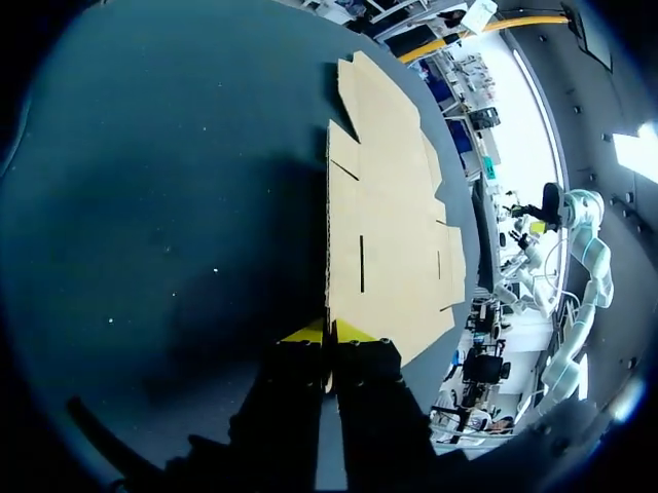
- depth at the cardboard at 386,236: 189 millimeters.
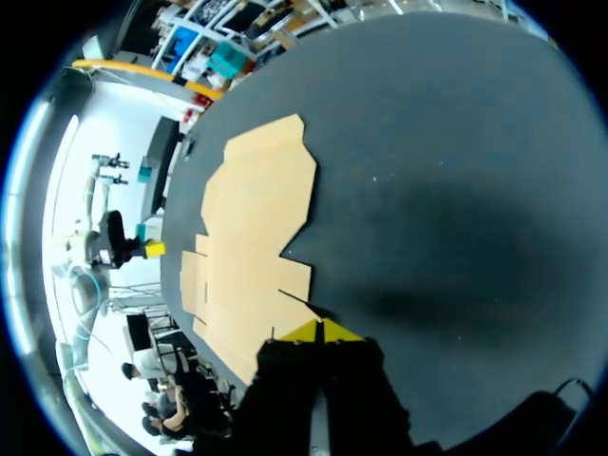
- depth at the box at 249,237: 254 millimeters.
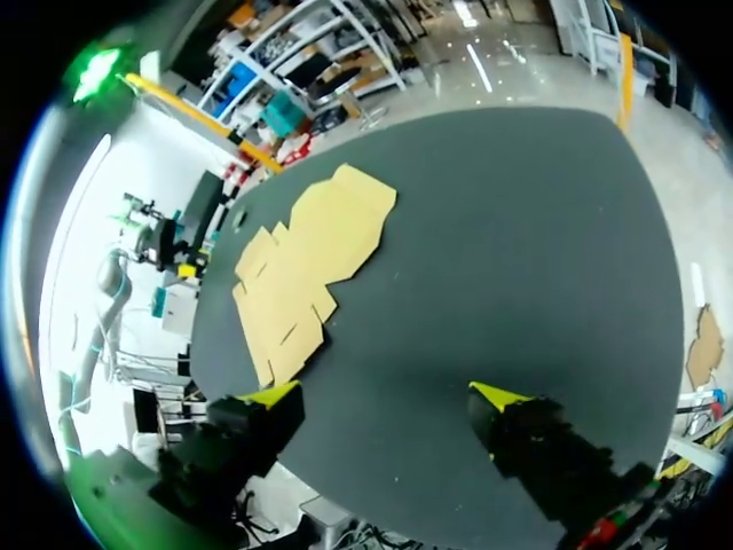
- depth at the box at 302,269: 403 millimeters.
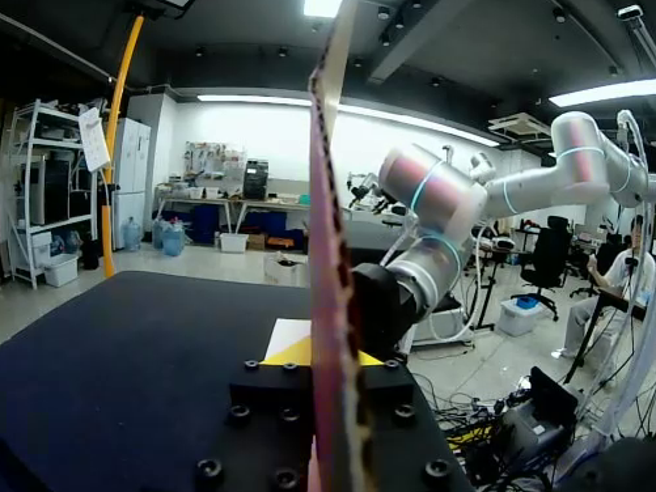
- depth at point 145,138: 3565 millimeters.
